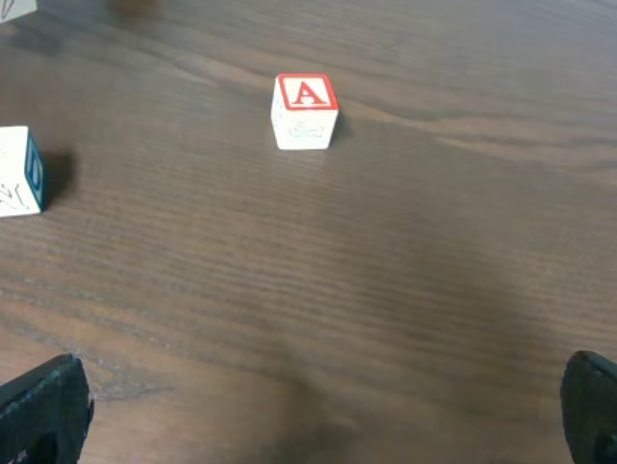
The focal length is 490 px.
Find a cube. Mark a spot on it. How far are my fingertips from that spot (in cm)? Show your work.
Where the fingertips would meet: pixel (316, 392), depth ~ 9.5 cm
Cube: pixel (303, 101), depth ~ 25.8 cm
Forward = object depth - fingertip depth = 25.8 - 9.5 = 16.3 cm
Right of the fingertips ~ -0.7 cm
Down from the fingertips ~ -9.4 cm
Distance = sqrt(forward**2 + right**2 + down**2) = sqrt(16.3**2 + (-0.7)**2 + (-9.4)**2) = 18.8 cm
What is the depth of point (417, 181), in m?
0.283
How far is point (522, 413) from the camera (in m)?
0.213
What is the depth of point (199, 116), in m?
0.281
